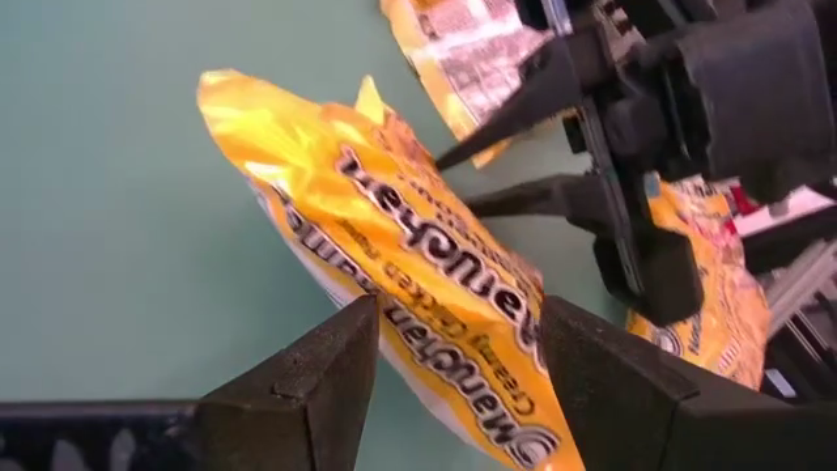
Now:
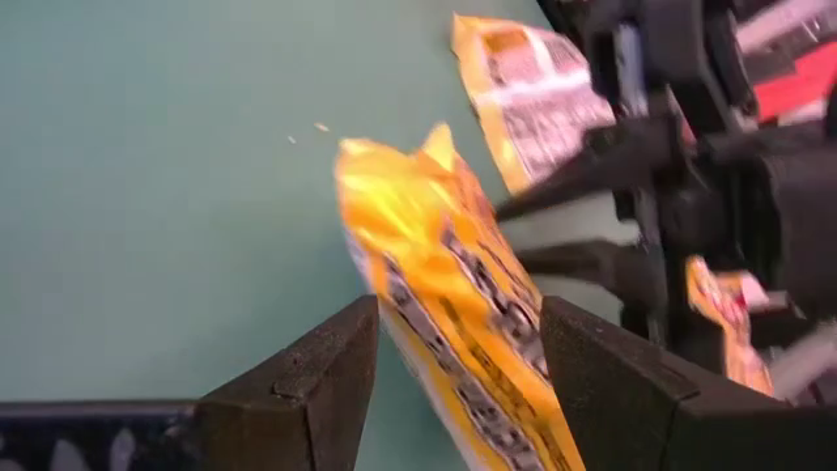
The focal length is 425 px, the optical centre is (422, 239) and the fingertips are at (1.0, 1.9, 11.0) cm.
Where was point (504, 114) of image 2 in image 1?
[443, 68]
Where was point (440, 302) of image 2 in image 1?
[341, 228]
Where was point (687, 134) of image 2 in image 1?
[616, 46]
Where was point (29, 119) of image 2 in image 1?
out of view
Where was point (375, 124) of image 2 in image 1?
[293, 83]
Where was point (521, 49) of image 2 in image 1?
[452, 1]
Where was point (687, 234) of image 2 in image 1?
[629, 144]
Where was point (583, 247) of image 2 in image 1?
[537, 183]
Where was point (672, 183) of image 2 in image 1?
[609, 98]
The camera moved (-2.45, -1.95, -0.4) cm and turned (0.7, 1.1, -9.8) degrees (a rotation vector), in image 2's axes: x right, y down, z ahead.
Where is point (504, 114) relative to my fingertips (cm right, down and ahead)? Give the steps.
In image 1: (443, 68)
Lens distortion: small
With the camera's turn undone = (443, 68) rotated by (-0.7, -1.1, 9.8) degrees = (463, 80)
Disparity in x = 463 - 504 = -41 px
Pixels from centre = 463 - 422 = 41 px
Depth = (focal length * move right - pixels from centre * move ahead) / disparity = (425 * (-2.45) - 41 * (-0.4)) / (-41) = (-1041.25 - (-16.4)) / (-41) = -1024.85 / (-41) = 25.0 cm
Right of the camera = (x - centre x) * depth / focal length = (504 - 422) * 25.0 / 425 = 4.8 cm
Down from the camera = (y - centre y) * depth / focal length = (114 - 239) * 25.0 / 425 = -7.4 cm
From the fingertips = (right, down, depth) - fingertips = (4.8, -7.4, 25.0) - (1.0, 1.9, 11.0) = (3.8, -9.3, 14.0) cm
Between the fingers? no
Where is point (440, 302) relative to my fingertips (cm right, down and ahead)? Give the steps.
In image 1: (341, 228)
Lens distortion: small
With the camera's turn undone = (341, 228) rotated by (-0.7, -1.1, 9.8) degrees = (335, 219)
Disparity in x = 335 - 440 = -105 px
Pixels from centre = 335 - 422 = -87 px
Depth = (focal length * move right - pixels from centre * move ahead) / disparity = (425 * (-2.45) - (-87) * (-0.4)) / (-105) = (-1041.25 - 34.8) / (-105) = -1076.05 / (-105) = 10.2 cm
Right of the camera = (x - centre x) * depth / focal length = (440 - 422) * 10.2 / 425 = 0.4 cm
Down from the camera = (y - centre y) * depth / focal length = (302 - 239) * 10.2 / 425 = 1.5 cm
From the fingertips = (right, down, depth) - fingertips = (0.4, 1.5, 10.2) - (1.0, 1.9, 11.0) = (-0.6, -0.4, -0.8) cm
Between the fingers? yes
